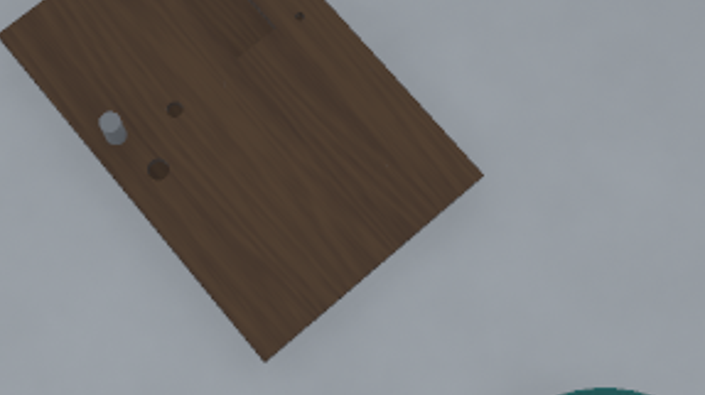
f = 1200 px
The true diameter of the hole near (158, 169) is 1 centimetre.
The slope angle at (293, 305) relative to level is 0 degrees.
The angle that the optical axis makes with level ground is 78 degrees.
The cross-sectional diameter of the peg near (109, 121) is 1 centimetre.
